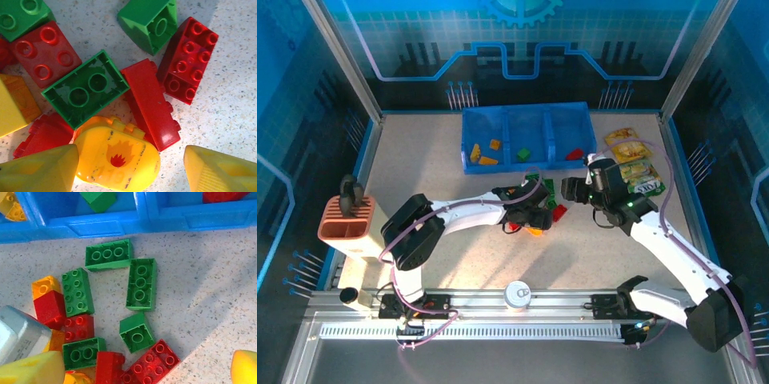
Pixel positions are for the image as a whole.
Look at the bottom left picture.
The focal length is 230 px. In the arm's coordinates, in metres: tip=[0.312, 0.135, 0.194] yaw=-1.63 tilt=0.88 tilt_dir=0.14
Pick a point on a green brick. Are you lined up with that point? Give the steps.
Green brick: pixel (98, 193)
Going straight down, the gripper lands at: (185, 370)
Offset right in the picture: about -0.102 m
Offset up in the picture: about 0.239 m
Picture right, in the arm's axes = (cos(yaw), sin(yaw)) = (cos(-1.63), sin(-1.63)) = (-0.059, -0.998)
Picture up, in the arm's axes = (-sin(yaw), cos(yaw)) = (0.998, -0.059)
Move = offset right * picture right + offset up * picture up = -0.102 * (-0.059, -0.998) + 0.239 * (0.998, -0.059) = (0.245, 0.088) m
Target = tip + move = (0.312, 0.135) + (0.245, 0.088) = (0.557, 0.223) m
Distance to move = sqrt(0.245^2 + 0.088^2) = 0.260 m
Lined up (within 0.02 m)? 0.260 >= 0.02, so no
